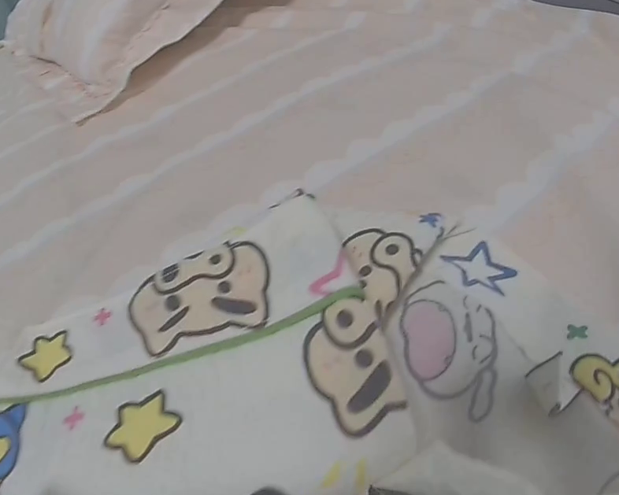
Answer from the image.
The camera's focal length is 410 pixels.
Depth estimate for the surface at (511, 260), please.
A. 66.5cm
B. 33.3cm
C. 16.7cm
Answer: C
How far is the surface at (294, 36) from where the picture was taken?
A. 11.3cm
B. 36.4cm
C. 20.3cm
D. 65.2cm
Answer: B
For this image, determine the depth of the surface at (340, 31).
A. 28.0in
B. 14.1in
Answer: B
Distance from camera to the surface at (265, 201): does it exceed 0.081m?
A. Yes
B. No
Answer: A
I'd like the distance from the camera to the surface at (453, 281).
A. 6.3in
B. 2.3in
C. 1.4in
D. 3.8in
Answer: A
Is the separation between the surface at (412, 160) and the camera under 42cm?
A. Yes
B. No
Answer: A
